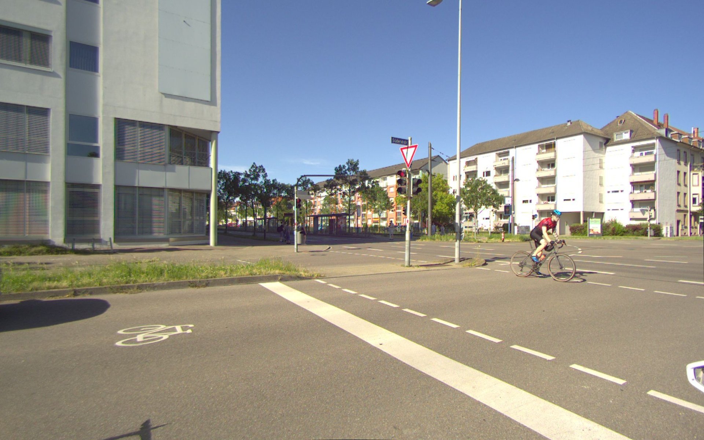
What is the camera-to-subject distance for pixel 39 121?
20.0 m

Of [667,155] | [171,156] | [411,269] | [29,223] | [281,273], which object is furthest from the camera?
[667,155]

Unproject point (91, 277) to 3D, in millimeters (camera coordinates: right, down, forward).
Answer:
(-5200, 1035, 7140)

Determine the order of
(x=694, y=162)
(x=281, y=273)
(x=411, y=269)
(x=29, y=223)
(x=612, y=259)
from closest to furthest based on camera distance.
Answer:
(x=281, y=273), (x=411, y=269), (x=612, y=259), (x=29, y=223), (x=694, y=162)

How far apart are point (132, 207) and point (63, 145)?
4.24 metres

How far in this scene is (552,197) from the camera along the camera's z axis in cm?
5919

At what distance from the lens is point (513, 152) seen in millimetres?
63737

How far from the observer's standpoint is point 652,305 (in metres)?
6.44

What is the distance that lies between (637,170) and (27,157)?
7018 centimetres

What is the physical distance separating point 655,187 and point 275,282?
2534 inches

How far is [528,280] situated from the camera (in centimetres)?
908

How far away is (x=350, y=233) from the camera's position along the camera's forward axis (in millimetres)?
41322

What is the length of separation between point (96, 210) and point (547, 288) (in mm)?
21352

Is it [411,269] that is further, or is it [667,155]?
[667,155]

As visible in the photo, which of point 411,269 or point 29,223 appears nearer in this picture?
point 411,269

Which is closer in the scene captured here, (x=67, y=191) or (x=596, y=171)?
(x=67, y=191)

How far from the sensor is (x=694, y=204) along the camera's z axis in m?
52.7

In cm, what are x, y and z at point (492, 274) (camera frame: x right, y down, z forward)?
(382, 138, 1004)

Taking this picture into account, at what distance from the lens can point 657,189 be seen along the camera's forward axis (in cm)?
5337

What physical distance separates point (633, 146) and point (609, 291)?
204 ft

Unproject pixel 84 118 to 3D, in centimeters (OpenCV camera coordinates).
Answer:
(-1567, -583, 2095)

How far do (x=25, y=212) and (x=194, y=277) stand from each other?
53.2ft

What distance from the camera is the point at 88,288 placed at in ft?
22.3
